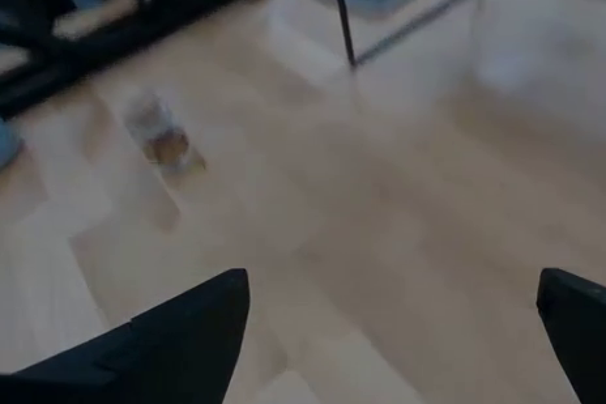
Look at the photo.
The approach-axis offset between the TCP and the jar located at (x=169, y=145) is 10.4 in.
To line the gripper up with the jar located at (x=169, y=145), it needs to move 6.7 in to the left.
